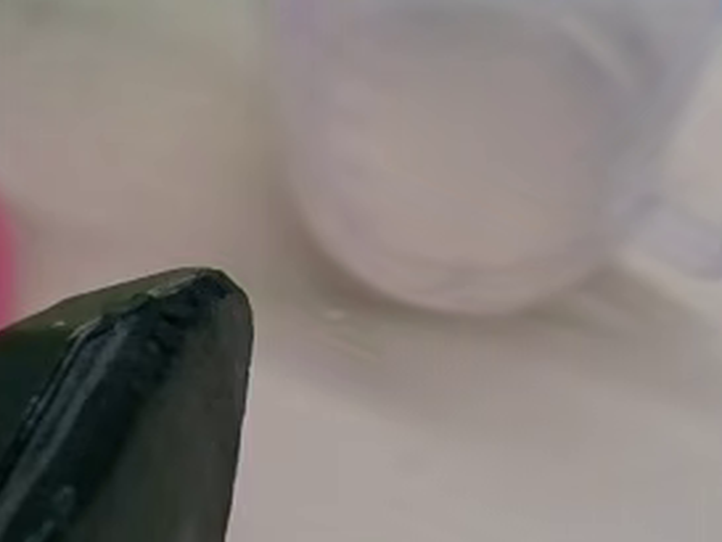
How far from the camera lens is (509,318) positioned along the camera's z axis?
0.640ft

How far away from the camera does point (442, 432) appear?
0.618 ft

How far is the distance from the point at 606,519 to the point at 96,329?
0.128 m

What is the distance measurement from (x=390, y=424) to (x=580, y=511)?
38 millimetres

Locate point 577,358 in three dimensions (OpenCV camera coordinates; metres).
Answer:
(0.041, 0.016, 0.192)

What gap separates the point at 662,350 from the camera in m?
0.191

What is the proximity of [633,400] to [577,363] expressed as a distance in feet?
0.041

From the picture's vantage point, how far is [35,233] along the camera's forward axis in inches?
7.94

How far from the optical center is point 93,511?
65 mm

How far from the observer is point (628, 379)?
19.0 cm

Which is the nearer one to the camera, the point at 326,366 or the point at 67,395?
the point at 67,395

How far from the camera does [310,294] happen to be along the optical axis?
0.198 meters

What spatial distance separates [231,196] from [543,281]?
0.061 m

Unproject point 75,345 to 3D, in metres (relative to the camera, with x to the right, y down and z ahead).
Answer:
(-0.019, 0.005, 0.074)

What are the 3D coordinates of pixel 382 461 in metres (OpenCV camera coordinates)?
(0.004, 0.034, 0.187)

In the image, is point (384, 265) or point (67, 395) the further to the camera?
point (384, 265)

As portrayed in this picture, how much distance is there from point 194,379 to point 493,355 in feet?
0.384

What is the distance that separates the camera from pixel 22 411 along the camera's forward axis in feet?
0.221

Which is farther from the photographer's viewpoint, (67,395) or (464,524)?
(464,524)

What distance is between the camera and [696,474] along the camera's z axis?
18.2cm
